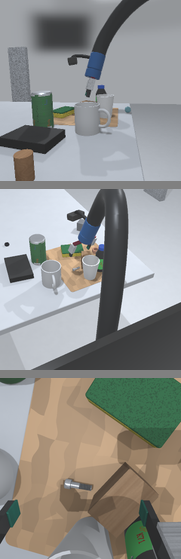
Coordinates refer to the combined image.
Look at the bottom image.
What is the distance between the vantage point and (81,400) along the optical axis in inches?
7.96

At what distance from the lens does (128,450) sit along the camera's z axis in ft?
0.668

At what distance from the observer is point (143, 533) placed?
0.171 metres

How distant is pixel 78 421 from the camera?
0.677 feet

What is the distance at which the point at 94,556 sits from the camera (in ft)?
0.445

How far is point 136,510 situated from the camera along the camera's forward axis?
0.514 feet

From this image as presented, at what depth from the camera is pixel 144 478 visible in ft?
0.676

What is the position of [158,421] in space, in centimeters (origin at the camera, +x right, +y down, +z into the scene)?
(7.2, -4.9, 17.1)

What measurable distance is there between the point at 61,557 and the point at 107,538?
5.5 centimetres

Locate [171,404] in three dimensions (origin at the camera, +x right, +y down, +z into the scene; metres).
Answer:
(0.084, -0.066, 0.167)

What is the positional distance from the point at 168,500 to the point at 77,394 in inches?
6.81

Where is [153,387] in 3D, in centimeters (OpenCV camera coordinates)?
(6.4, -8.2, 16.7)

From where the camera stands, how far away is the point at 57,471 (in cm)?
21.9

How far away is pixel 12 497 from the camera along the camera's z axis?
234 mm
